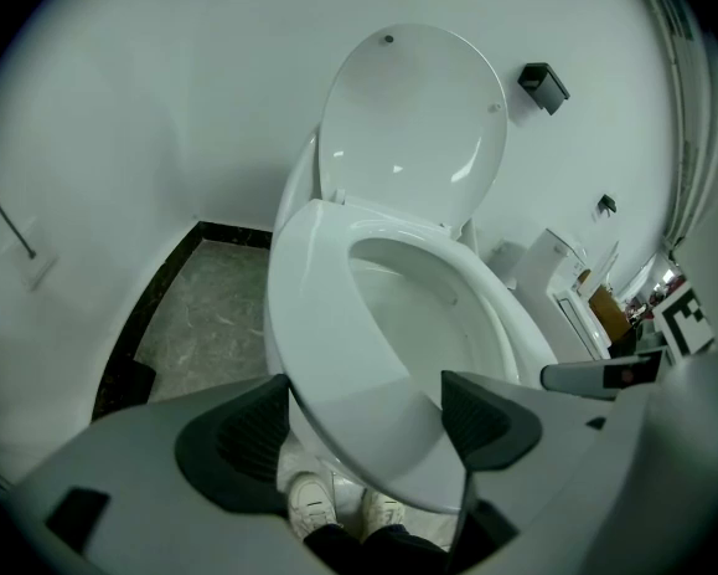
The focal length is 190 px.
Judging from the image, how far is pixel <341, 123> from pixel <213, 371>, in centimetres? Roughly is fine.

64

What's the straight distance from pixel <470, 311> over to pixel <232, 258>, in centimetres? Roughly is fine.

84

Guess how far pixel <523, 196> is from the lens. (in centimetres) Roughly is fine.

67

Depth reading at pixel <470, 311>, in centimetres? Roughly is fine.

32

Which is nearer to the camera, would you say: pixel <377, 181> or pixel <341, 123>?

pixel <341, 123>

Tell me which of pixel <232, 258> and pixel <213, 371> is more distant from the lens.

pixel <232, 258>

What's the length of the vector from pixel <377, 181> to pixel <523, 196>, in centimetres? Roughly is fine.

88

